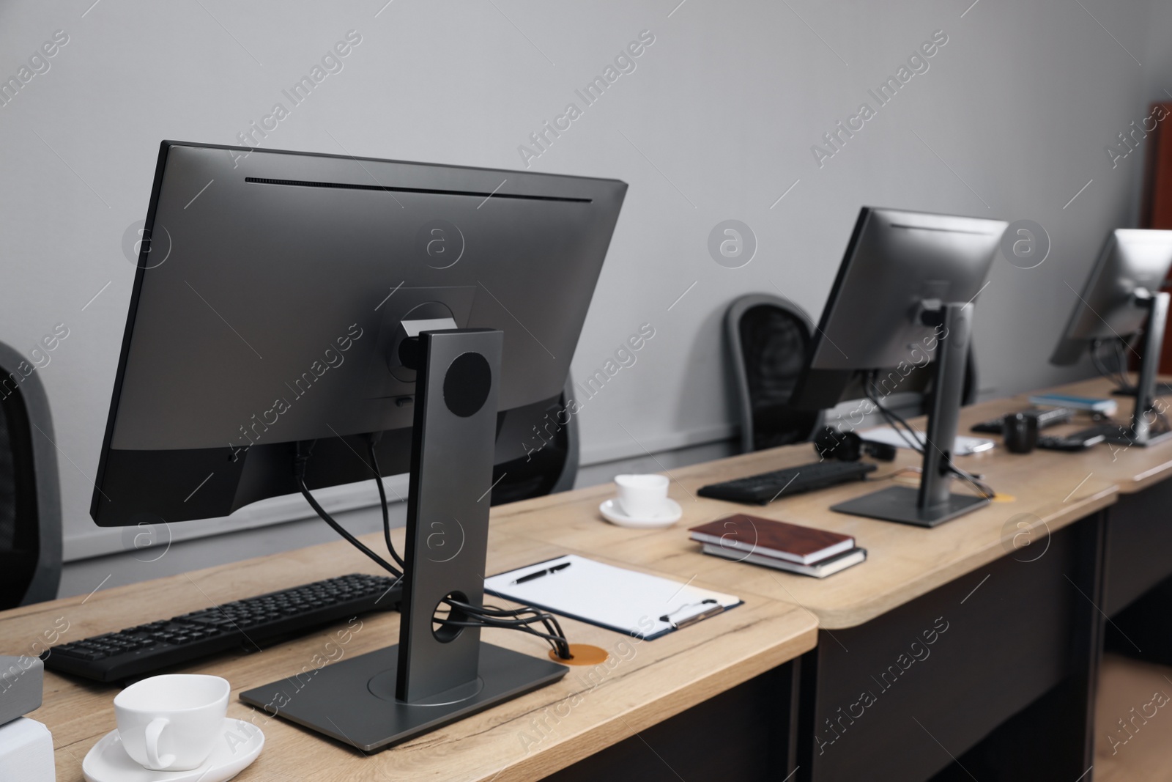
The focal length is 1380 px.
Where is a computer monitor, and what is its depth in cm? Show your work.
Location: (353, 377)
Edges: (329, 156), (390, 742)
Size in the image = √((390 − 329)² + (742 − 156)²) = 589 px
Actual size ≈ 48.1 cm
Distance = focal length × actual size / size in the image = 1380 × 48.1 / 589 = 112.7 cm
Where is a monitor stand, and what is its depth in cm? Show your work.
Location: (431, 576)
Edges: (381, 748), (490, 330)
Size in the image = √((490 − 381)² + (748 − 330)²) = 432 px
Actual size ≈ 35.6 cm
Distance = focal length × actual size / size in the image = 1380 × 35.6 / 432 = 113.7 cm
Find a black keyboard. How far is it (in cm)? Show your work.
Location: (224, 629)
Edges: (48, 668), (400, 588)
Size in the image = √((400 − 48)² + (668 − 588)²) = 361 px
Actual size ≈ 32.6 cm
Distance = focal length × actual size / size in the image = 1380 × 32.6 / 361 = 124.6 cm
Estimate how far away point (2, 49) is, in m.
1.735
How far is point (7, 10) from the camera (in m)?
1.740
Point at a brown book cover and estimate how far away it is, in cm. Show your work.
Location: (773, 539)
Edges: (689, 530), (852, 547)
Size in the image = √((852 − 689)² + (547 − 530)²) = 164 px
Actual size ≈ 18.4 cm
Distance = focal length × actual size / size in the image = 1380 × 18.4 / 164 = 154.8 cm
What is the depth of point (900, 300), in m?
1.832
